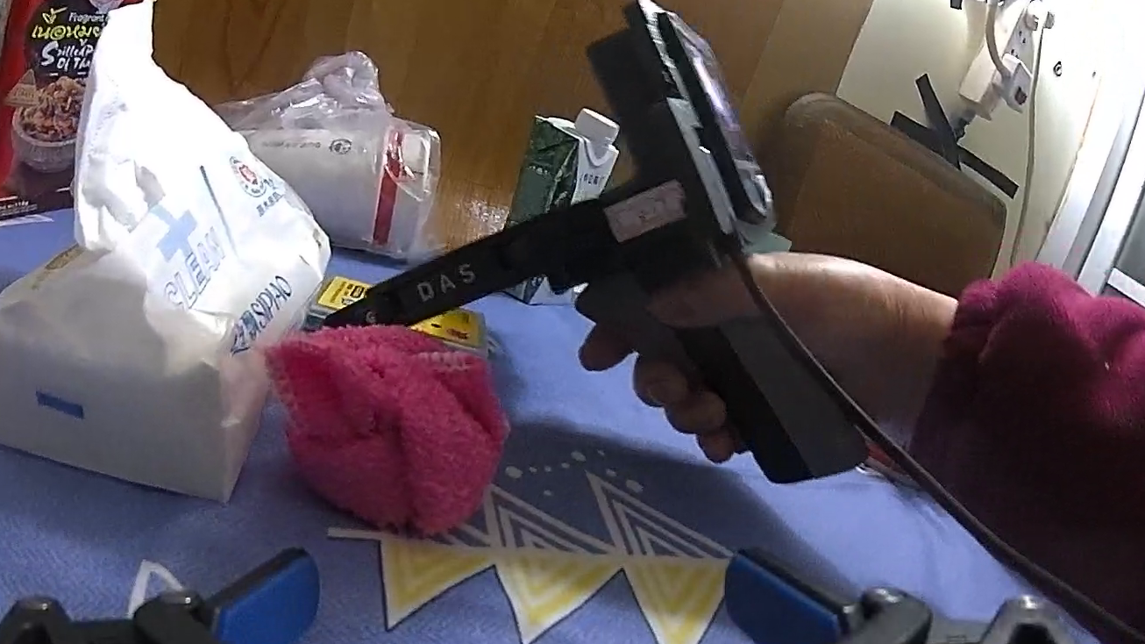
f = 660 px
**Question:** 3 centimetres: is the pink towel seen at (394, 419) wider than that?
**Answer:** Yes

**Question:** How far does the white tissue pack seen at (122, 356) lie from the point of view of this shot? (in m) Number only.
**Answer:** 0.145

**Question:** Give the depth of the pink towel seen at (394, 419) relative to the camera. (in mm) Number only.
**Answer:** 174

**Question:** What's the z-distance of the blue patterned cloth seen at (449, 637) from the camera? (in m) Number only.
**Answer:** 0.165

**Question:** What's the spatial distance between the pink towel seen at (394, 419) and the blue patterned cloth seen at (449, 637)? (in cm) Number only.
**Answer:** 6.0

